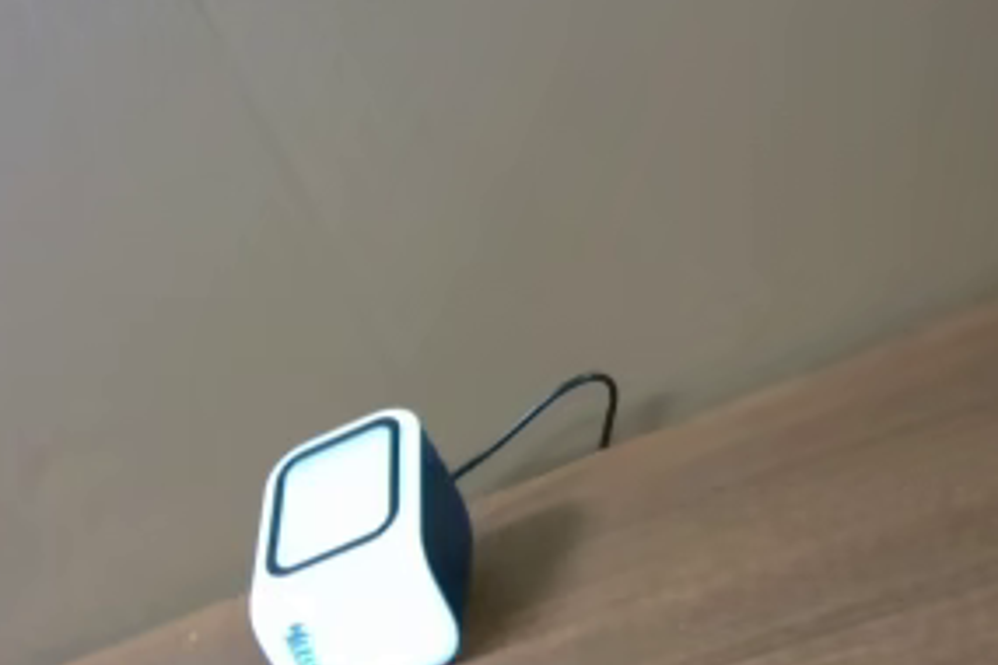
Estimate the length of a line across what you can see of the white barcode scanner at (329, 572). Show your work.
Real size ≈ 10.8 cm
Edge pixels: (250, 604), (468, 517)
Size in pixels = √((468 - 250)² + (604 - 517)²) = 235 px
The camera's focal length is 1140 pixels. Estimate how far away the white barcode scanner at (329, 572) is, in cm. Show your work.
Distance = focal length × real size / size in pixels = 1140 × 10.8 / 235 = 52.4 cm
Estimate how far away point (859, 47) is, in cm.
57.5
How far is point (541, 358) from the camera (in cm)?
65.3
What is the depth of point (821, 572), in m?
0.455
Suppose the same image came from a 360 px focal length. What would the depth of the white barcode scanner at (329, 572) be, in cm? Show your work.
Distance = focal length × real size / size in pixels = 360 × 10.8 / 235 = 16.5 cm
